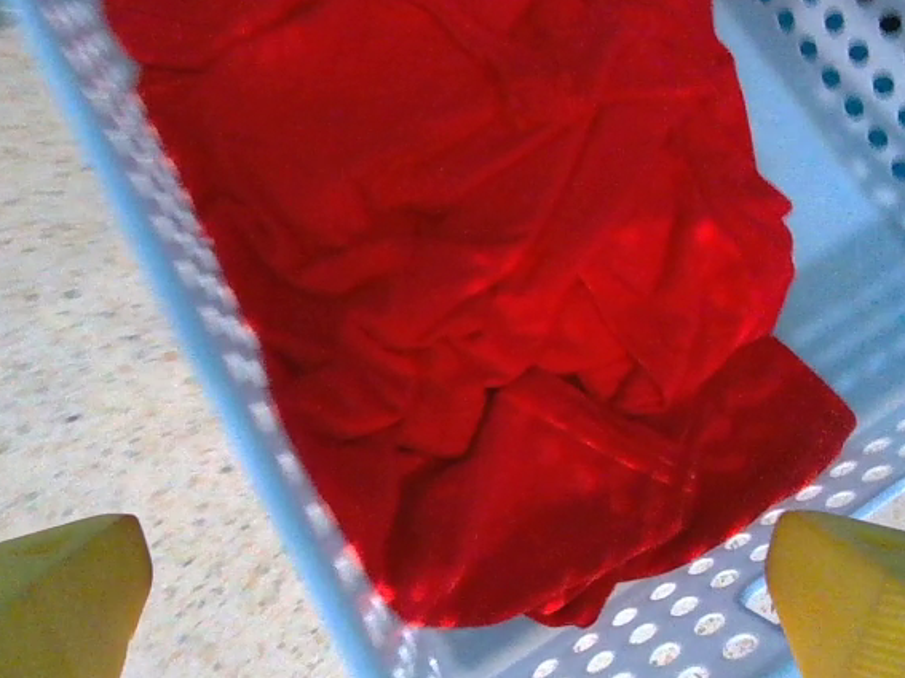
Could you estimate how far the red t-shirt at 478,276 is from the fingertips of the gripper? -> 11.7 cm
